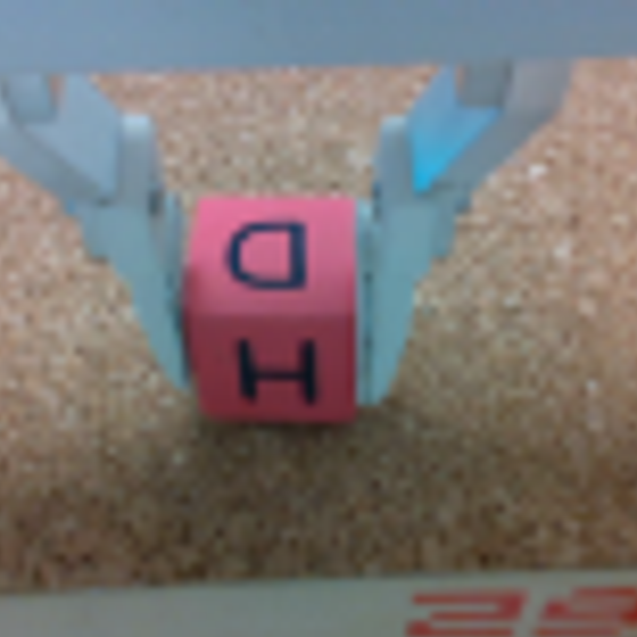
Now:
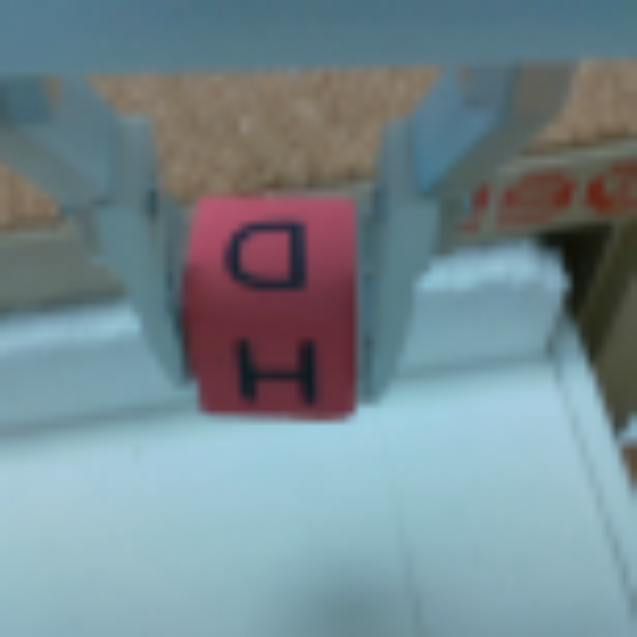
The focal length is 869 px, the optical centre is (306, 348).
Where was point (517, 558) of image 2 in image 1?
out of view
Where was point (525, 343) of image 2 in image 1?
out of view
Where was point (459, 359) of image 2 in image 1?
out of view
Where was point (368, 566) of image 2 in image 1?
out of view
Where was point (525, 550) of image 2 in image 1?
out of view
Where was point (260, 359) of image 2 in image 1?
moved
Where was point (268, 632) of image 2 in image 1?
out of view
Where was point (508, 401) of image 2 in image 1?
out of view
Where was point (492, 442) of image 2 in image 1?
out of view
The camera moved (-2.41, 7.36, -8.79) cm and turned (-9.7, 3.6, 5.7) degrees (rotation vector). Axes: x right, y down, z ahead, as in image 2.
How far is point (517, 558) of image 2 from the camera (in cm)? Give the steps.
Match in image 1: out of view, so can't triangulate
Depth ≈ 30.5 cm
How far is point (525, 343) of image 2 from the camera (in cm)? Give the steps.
Match in image 1: out of view, so can't triangulate
Depth ≈ 33.3 cm
